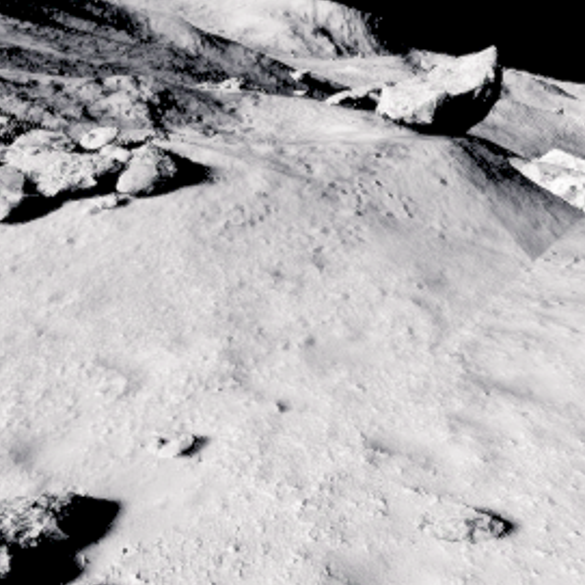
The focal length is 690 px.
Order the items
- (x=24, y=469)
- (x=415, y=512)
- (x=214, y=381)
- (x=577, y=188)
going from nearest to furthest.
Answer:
(x=415, y=512) → (x=24, y=469) → (x=214, y=381) → (x=577, y=188)

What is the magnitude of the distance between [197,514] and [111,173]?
10953 mm

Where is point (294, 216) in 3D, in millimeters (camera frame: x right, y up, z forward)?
(9, 1639, 15484)

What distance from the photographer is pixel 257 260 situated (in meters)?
13.4

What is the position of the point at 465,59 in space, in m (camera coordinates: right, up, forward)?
(6.11, 8.28, 25.78)

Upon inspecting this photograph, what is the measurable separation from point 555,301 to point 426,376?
4.14 meters

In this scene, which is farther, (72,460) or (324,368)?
(324,368)

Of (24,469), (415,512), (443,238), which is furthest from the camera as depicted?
(443,238)

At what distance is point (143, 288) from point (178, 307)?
1.07 metres

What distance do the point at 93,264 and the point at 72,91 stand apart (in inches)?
648

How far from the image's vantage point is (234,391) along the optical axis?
875 centimetres

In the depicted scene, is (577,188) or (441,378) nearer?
(441,378)

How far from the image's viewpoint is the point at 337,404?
28.2 feet

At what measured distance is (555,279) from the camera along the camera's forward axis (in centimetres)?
1366

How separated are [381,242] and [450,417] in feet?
21.4

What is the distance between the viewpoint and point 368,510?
654 cm

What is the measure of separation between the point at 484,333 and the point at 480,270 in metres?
3.27

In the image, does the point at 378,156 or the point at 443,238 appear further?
the point at 378,156

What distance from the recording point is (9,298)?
1148 centimetres

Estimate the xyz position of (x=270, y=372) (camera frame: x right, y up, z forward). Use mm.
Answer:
(-311, -1100, 9305)

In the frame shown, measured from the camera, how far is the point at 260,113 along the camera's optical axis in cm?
3066

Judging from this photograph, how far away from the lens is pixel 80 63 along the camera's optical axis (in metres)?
51.4

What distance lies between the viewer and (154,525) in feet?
20.9
